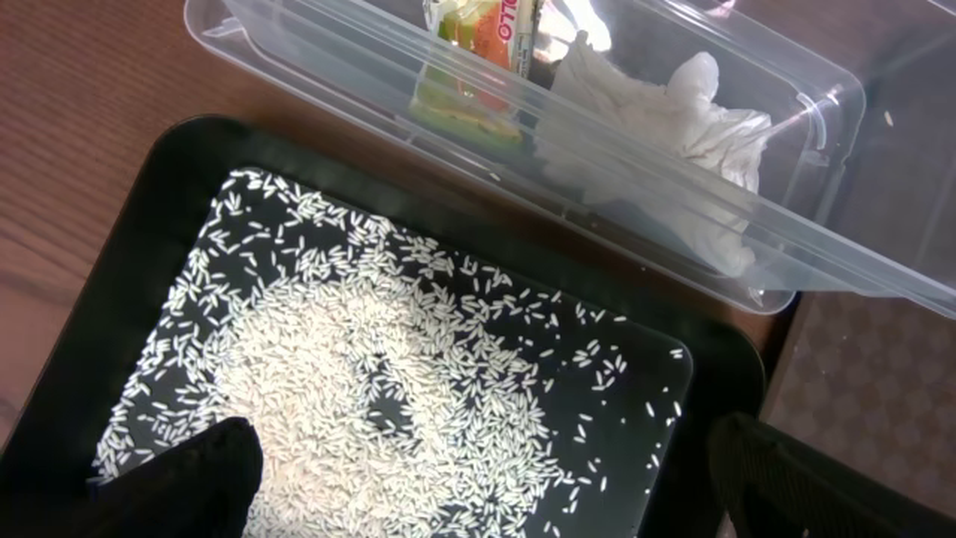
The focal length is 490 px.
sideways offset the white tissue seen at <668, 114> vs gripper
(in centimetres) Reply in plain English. 8.3 centimetres to the right to line up with the white tissue seen at <668, 114>.
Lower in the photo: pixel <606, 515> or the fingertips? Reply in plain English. Pixel <606, 515> is lower in the photo.
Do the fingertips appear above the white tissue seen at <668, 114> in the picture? No.
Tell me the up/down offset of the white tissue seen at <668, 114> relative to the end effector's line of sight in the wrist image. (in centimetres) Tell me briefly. A correction of 4.0 centimetres up.
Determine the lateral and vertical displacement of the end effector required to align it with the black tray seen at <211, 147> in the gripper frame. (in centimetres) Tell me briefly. Shift 11.7 centimetres to the left and 2.8 centimetres up.
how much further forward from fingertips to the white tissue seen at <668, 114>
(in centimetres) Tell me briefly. 15.2 centimetres along the approach axis.
